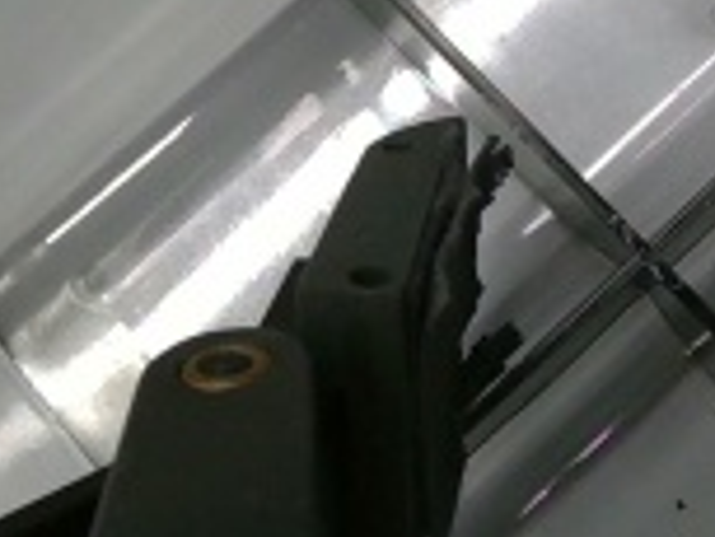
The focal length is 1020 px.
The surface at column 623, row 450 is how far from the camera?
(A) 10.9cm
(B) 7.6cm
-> A
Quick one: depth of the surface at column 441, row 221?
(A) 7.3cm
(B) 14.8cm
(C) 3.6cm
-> A
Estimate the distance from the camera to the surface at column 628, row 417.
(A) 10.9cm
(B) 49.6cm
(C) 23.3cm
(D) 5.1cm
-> A
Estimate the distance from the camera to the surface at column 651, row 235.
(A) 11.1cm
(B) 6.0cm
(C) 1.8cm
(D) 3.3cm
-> A
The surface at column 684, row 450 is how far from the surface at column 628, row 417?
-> 0.7cm
